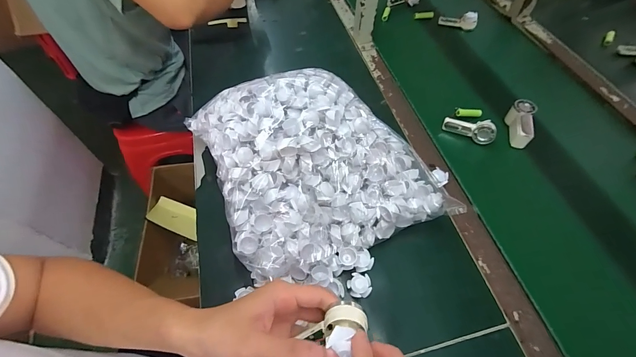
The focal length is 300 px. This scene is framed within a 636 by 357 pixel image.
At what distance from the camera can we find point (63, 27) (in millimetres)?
655

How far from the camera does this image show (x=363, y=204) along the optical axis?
0.42 metres

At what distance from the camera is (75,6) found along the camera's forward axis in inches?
24.04

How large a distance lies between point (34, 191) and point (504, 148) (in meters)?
1.23

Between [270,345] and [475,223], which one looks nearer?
[270,345]

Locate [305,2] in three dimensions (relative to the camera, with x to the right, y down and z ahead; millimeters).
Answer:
(-36, -513, 880)

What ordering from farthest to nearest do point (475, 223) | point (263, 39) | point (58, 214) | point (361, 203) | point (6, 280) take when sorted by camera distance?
point (58, 214) → point (263, 39) → point (475, 223) → point (361, 203) → point (6, 280)

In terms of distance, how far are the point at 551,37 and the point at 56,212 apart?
145.7 centimetres

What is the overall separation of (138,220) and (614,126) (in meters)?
1.58

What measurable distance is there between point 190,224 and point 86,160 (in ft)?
1.78

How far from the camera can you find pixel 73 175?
3.388 feet

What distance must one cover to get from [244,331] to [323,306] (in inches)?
2.98

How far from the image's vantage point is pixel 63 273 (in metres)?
0.34

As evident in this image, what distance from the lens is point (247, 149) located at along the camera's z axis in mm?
436

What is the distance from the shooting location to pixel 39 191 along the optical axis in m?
0.90

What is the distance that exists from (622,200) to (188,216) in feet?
3.35

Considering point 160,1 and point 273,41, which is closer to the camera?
point 160,1

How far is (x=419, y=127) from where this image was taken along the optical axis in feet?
1.98

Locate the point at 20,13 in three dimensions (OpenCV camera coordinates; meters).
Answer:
(-0.861, -0.478, 0.876)

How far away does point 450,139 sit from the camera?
1.987 feet

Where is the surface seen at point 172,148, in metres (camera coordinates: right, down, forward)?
(-0.484, -0.101, 1.005)

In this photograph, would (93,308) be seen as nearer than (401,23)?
Yes

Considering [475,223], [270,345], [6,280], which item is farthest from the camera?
[475,223]
